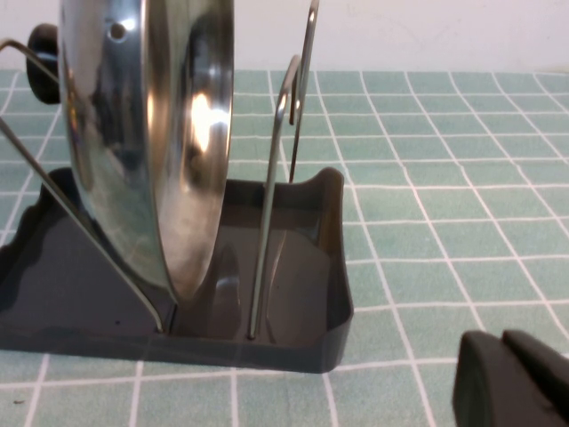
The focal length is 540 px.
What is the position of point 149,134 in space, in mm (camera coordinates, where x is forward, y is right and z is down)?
(167, -41, -28)

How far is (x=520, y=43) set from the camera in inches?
22.45

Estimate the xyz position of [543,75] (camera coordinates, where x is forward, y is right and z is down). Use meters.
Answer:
(0.594, 0.285, -0.164)

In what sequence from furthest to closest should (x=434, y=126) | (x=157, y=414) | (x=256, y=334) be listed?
(x=434, y=126), (x=256, y=334), (x=157, y=414)

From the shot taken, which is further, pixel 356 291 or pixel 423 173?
pixel 423 173

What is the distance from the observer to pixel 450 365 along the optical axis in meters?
0.302

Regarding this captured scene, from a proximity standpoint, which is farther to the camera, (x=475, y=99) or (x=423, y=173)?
(x=475, y=99)

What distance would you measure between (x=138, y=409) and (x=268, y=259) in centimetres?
12.5

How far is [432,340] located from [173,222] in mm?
163

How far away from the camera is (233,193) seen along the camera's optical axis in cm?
38.3

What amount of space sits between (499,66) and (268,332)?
0.436 m

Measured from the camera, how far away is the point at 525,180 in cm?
44.3

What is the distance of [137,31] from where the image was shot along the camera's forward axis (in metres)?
0.154

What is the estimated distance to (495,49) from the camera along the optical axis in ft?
1.877

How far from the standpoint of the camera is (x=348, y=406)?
0.911 ft

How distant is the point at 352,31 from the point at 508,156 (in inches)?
7.80

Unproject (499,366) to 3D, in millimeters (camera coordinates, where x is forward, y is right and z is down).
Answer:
(96, 38, 25)

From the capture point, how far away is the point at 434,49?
0.566m

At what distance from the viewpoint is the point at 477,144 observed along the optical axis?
48.0cm

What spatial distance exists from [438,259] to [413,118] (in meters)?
0.188

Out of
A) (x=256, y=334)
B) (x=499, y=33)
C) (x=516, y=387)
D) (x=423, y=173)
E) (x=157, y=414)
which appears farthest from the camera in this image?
(x=499, y=33)

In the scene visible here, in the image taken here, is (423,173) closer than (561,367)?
No

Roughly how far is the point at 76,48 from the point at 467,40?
1.621ft
